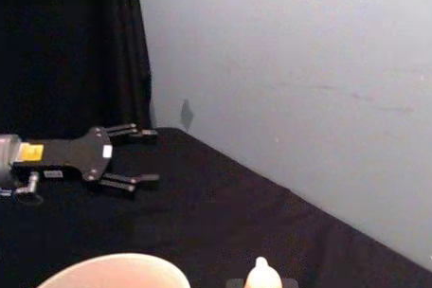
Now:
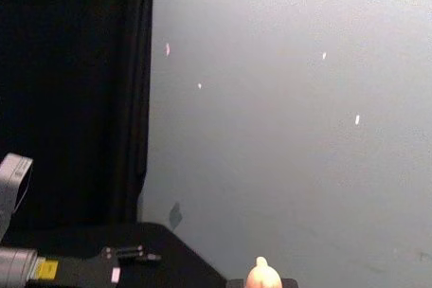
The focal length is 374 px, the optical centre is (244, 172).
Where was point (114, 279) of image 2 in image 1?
[106, 155]
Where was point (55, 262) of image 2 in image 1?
[40, 145]
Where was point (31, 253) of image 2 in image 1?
[10, 138]
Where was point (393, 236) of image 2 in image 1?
[419, 62]
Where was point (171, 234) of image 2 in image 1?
[185, 134]
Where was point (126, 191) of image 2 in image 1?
[135, 100]
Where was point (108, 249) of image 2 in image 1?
[97, 129]
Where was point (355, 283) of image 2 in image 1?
[379, 132]
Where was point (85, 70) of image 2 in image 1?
out of view
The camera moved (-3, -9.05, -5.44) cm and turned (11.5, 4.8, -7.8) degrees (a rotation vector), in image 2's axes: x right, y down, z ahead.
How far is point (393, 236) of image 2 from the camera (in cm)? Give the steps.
Same point in image 1: (419, 62)
Lens distortion: small
With the camera's turn undone = (419, 62) rotated by (-11.5, -4.8, 7.8) degrees = (385, 163)
Parallax in y = 163 − 236 = -73 px
Pixels from centre = 163 − 172 = -9 px
Depth = (focal length × move down − pixels from centre × move ahead) ÷ parallax = (374 × (-9.05) − (-9) × (-5.44)) ÷ (-73) = (-3384.7 − 48.96) ÷ (-73) = -3433.66 ÷ (-73) = 47.0 cm
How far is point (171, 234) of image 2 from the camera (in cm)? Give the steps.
Same point in image 1: (185, 134)
Lens distortion: small
With the camera's turn undone = (185, 134) rotated by (-11.5, -4.8, 7.8) degrees = (153, 199)
Parallax in y = 199 − 234 = -35 px
Pixels from centre = 199 − 172 = 27 px
Depth = (focal length × move down − pixels from centre × move ahead) ÷ parallax = (374 × (-9.05) − 27 × (-5.44)) ÷ (-35) = (-3384.7 − (-146.88)) ÷ (-35) = -3237.82 ÷ (-35) = 92.5 cm
